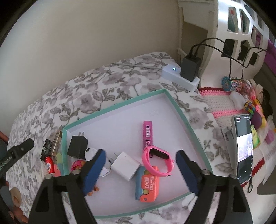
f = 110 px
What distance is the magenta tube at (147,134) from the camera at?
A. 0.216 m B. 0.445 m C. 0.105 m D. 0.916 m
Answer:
A
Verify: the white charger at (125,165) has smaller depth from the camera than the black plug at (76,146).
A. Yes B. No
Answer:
A
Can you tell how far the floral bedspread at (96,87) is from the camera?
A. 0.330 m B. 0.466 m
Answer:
A
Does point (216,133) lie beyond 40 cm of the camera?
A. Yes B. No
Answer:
B
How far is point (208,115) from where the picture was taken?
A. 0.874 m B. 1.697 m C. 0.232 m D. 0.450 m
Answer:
C
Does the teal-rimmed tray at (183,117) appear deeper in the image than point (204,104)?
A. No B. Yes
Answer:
A
